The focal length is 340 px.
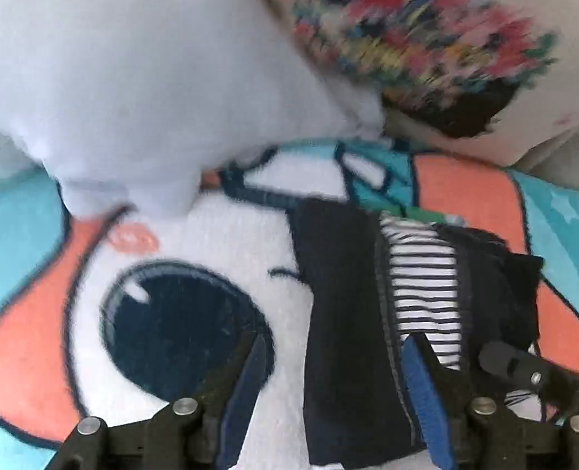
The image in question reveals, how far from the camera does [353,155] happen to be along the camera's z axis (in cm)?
27.3

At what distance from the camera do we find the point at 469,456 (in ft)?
0.178

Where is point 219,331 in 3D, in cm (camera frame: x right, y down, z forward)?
(-4.2, 5.6, 19.2)

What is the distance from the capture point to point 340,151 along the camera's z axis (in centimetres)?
27.1

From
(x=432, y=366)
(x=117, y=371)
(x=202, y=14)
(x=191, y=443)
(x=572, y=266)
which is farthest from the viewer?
(x=572, y=266)

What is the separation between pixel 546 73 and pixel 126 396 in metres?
0.312

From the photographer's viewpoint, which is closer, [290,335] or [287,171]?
[290,335]

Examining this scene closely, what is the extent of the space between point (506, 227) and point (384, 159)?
13.3 cm

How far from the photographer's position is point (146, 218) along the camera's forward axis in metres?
0.219

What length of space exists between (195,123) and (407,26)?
13.2cm

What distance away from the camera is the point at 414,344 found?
100 millimetres

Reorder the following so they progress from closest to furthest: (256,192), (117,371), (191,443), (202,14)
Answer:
(191,443) → (202,14) → (117,371) → (256,192)

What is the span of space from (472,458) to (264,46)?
21.1cm

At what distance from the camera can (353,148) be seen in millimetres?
276

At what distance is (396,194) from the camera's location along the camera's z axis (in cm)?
26.2

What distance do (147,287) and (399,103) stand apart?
213mm

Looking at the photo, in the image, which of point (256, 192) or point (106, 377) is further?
point (256, 192)

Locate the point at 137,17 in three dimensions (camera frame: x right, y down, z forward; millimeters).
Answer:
(-78, -106, 130)

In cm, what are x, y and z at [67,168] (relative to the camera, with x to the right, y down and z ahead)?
(-14.4, -4.4, 18.3)

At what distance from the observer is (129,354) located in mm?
174

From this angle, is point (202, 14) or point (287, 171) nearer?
point (202, 14)

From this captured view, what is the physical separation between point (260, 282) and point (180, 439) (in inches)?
5.89

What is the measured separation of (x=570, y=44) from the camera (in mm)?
119
